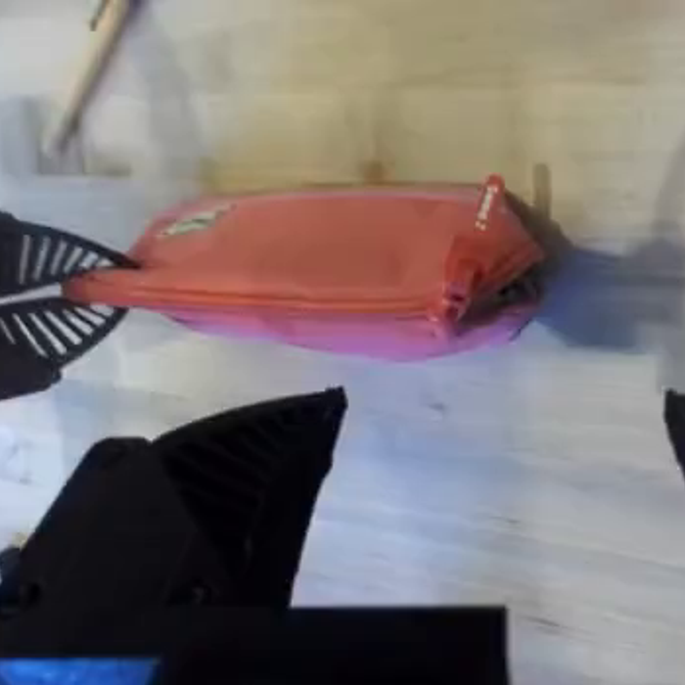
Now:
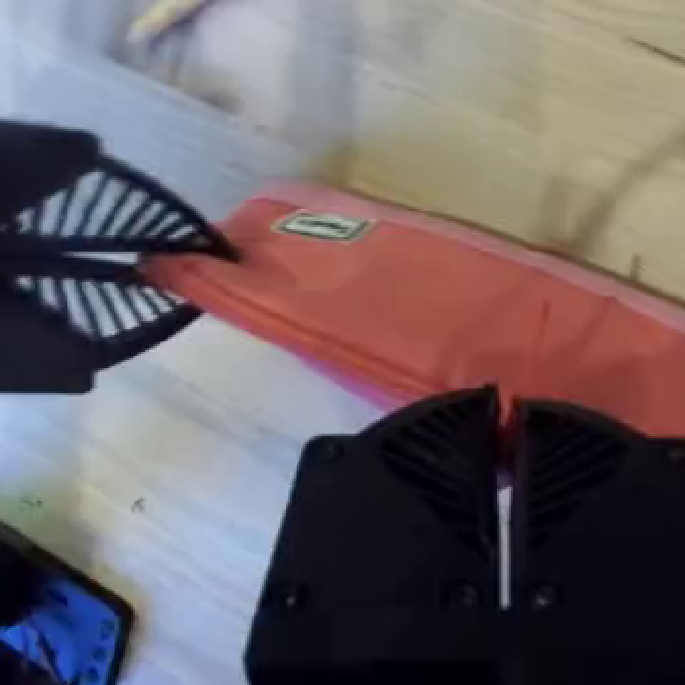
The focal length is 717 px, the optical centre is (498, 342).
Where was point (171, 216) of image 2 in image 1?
[76, 250]
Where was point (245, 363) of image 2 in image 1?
[209, 361]
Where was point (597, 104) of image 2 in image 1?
[352, 50]
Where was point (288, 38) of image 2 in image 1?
[141, 103]
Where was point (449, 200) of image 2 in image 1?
[288, 170]
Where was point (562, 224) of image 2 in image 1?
[368, 150]
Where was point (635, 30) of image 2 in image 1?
out of view
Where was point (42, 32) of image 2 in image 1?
out of view
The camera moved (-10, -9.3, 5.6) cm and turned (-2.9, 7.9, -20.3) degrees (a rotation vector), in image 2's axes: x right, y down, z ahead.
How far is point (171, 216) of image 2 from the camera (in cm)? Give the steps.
In image 1: (76, 250)
Lens distortion: small
Without the rotation = (76, 250) rotated by (2.9, -7.9, 20.3) degrees = (-1, 28)
Shift in y = 28 - 216 = -188 px
Pixels from centre = 28 - 342 = -314 px
Depth = (focal length * move down - pixels from centre * move ahead) / shift = (717 * (-9.3) - (-314) * 5.6) / (-188) = (-6668.1 - (-1758.4)) / (-188) = -4909.7 / (-188) = 26.1 cm
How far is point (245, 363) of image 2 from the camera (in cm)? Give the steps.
In image 1: (209, 361)
Lens distortion: small
Without the rotation = (209, 361) rotated by (2.9, -7.9, 20.3) degrees = (106, 198)
Shift in y = 198 - 363 = -165 px
Pixels from centre = 198 - 342 = -144 px
Depth = (focal length * move down - pixels from centre * move ahead) / shift = (717 * (-9.3) - (-144) * 5.6) / (-165) = (-6668.1 - (-806.4)) / (-165) = -5861.7 / (-165) = 35.5 cm
